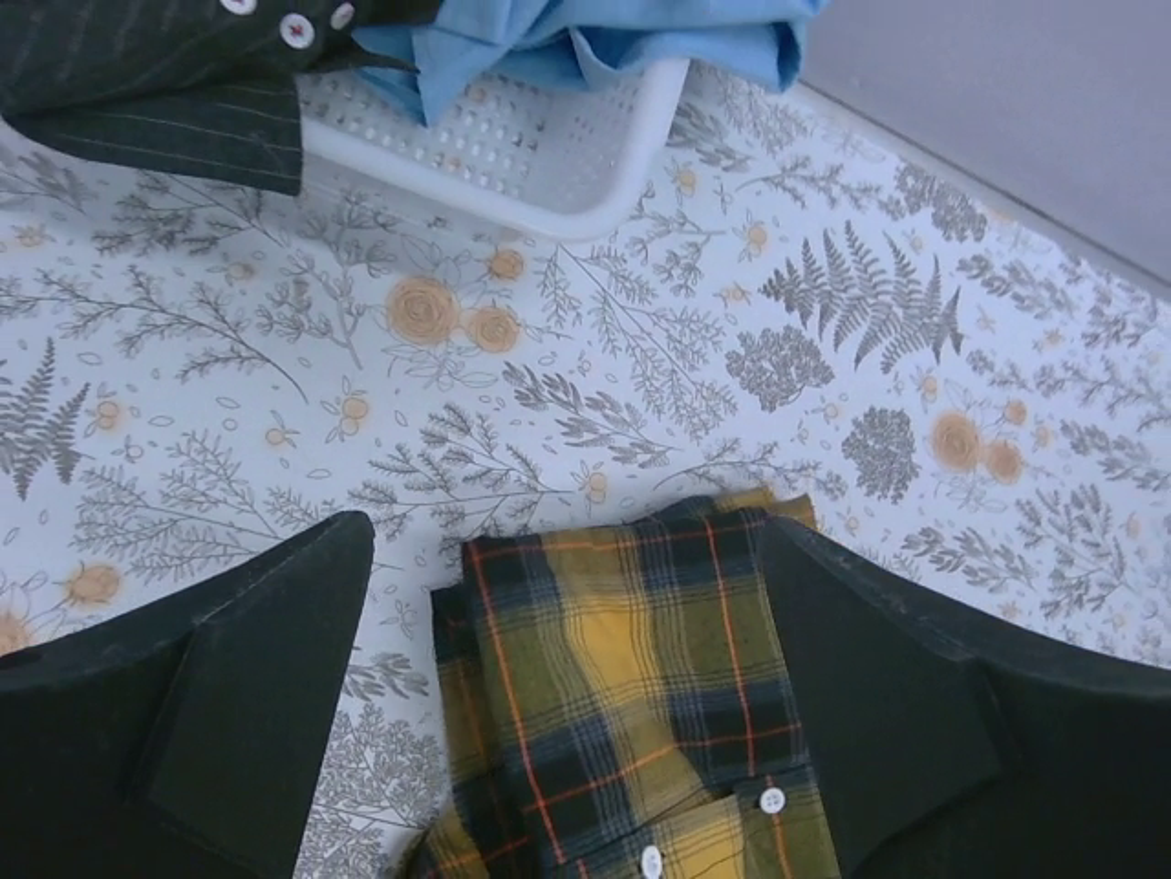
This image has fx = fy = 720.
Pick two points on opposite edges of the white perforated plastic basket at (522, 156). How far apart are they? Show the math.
Real size ≈ 14.4 cm
Opposite edges: (331, 161), (660, 148)
Apparent size = √((660 - 331)² + (161 - 148)²) = 329 px
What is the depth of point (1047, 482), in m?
0.50
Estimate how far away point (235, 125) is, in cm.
27.1
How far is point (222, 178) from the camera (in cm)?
27.3
